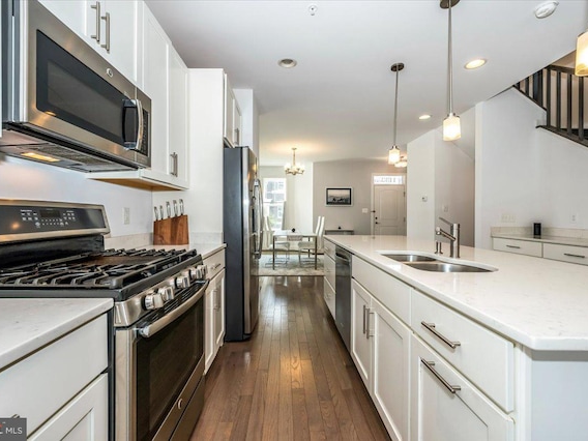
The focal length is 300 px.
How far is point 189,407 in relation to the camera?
1.41 metres

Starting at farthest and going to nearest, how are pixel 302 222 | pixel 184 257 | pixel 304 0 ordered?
pixel 302 222 > pixel 304 0 > pixel 184 257

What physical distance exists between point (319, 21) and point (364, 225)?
262 inches

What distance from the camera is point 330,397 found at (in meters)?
1.87

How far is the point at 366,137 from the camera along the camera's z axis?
5708 mm

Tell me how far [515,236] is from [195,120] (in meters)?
3.89

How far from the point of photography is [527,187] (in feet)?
12.6

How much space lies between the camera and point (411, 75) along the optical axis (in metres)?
3.11

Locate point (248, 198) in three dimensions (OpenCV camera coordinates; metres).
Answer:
(-0.40, -0.20, 2.66)

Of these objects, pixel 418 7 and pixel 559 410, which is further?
pixel 418 7

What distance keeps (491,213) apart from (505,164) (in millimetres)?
635

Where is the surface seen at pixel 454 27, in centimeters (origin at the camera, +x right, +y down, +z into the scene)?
(122, -146, 233)

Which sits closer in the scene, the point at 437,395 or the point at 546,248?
the point at 437,395

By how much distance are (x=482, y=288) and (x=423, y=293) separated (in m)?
0.19

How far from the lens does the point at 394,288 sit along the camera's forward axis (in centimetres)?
139

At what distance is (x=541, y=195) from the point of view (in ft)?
12.5

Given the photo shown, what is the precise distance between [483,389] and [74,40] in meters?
1.68

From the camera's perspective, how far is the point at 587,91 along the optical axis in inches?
144

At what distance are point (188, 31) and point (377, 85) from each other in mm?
2001

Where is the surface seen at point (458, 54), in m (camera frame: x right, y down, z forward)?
(1.44, -1.47, 2.72)

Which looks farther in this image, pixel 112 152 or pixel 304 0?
pixel 304 0

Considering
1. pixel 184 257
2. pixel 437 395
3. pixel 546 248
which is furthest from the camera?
pixel 546 248

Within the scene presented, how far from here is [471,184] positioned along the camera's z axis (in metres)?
5.31
